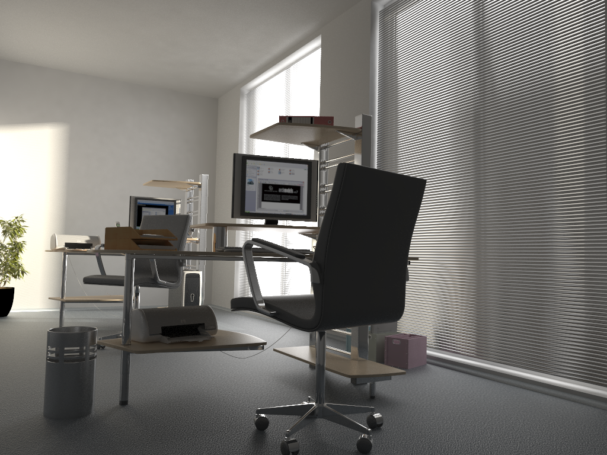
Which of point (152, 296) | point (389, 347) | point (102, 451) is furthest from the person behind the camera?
point (152, 296)

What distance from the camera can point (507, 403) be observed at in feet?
8.78

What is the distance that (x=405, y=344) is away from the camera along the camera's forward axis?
348 cm

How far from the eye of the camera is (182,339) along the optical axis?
2.59 m

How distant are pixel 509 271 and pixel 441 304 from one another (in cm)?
62

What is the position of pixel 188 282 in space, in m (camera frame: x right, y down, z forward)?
(-1.12, 0.53, 5.12)

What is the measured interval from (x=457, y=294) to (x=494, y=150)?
996 mm

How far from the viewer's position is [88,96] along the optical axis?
672cm

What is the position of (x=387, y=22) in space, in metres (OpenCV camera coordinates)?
(0.71, -1.73, 4.42)

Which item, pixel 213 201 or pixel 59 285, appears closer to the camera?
pixel 59 285

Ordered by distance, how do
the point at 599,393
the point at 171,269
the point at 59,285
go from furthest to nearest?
the point at 59,285 → the point at 171,269 → the point at 599,393

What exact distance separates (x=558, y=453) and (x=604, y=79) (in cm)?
193

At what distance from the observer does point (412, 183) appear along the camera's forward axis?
2.06 meters

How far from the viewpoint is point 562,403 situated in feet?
8.83

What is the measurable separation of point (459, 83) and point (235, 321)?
343 centimetres

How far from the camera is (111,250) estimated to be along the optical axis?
246 centimetres

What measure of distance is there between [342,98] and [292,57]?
132cm

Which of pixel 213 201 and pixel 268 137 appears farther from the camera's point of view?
pixel 213 201

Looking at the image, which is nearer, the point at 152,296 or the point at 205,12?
the point at 205,12

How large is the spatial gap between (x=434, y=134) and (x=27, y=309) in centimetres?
516

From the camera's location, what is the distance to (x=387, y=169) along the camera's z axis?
4.31 metres

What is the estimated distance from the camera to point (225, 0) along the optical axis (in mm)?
4695

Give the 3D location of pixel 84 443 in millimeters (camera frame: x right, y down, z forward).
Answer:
(-821, 810, 1970)
